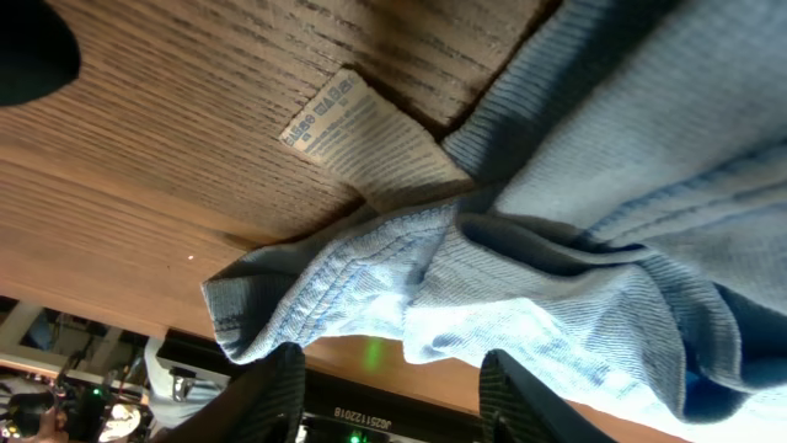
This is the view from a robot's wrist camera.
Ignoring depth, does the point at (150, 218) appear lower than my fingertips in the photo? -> no
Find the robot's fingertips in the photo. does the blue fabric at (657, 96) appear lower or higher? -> higher
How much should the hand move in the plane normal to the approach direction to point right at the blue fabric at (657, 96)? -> right by 37 mm, then up by 64 mm
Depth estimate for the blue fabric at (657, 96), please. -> 54 mm
